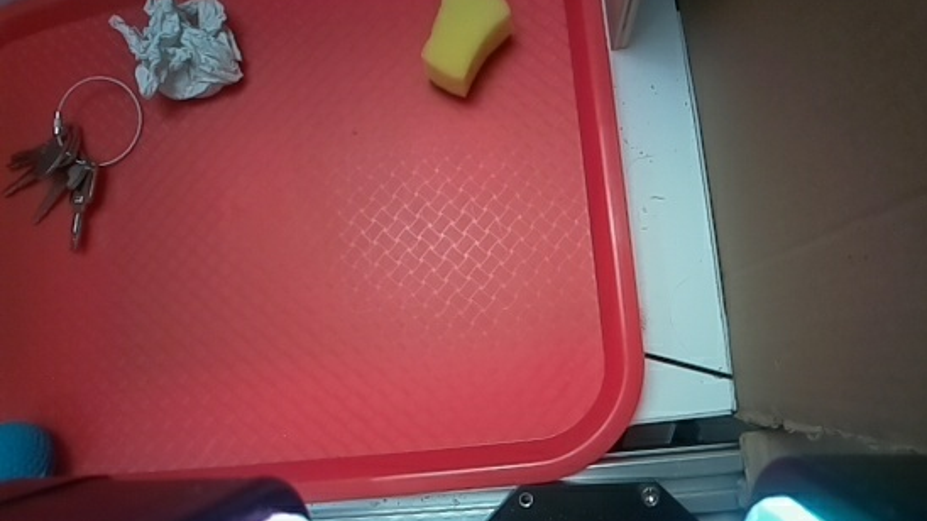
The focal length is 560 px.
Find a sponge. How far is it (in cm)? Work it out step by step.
Position in the image: (466, 31)
Opposite edges: (434, 25), (502, 43)
Size in the image = √((502 − 434)² + (43 − 25)²) = 70 px
True size ≈ 3.7 cm
Distance = focal length × true size ÷ size in the image = 560 × 3.7 ÷ 70 = 29.6 cm
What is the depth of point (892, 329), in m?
0.166
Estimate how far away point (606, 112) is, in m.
0.286
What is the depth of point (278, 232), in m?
0.297
